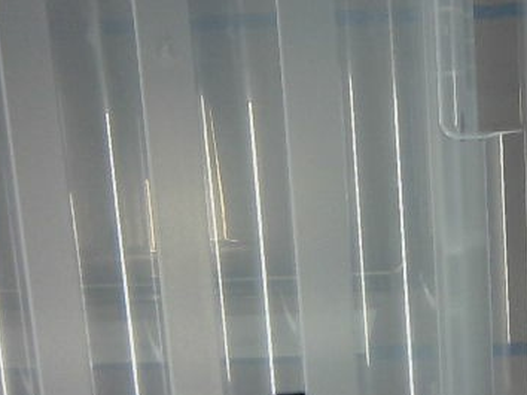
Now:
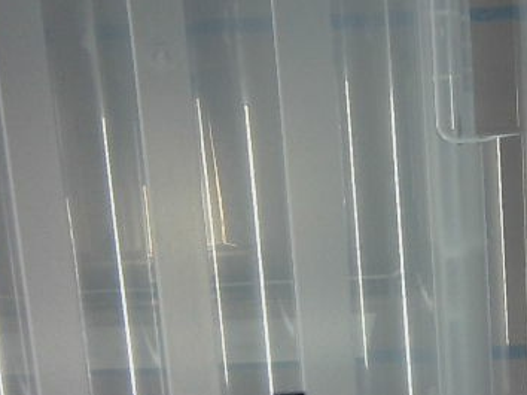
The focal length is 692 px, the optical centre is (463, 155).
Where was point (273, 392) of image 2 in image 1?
[274, 389]
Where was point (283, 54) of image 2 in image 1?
[287, 50]
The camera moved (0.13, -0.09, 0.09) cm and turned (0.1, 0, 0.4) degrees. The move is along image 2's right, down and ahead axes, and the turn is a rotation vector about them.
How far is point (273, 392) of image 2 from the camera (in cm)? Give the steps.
Match in image 1: (274, 389)
Lens distortion: small
Without the rotation = (274, 389) rotated by (-0.1, 0, -0.4) degrees = (276, 392)
Parallax in x = 276 - 273 = 3 px, too small to triangulate
Depth by eye ≈ 41.2 cm
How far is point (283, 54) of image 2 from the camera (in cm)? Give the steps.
Match in image 1: (287, 50)
Lens distortion: small
Without the rotation = (287, 50) rotated by (-0.1, 0, -0.4) degrees = (286, 52)
Parallax in x = 286 - 283 = 3 px, too small to triangulate
Depth by eye ≈ 39.4 cm
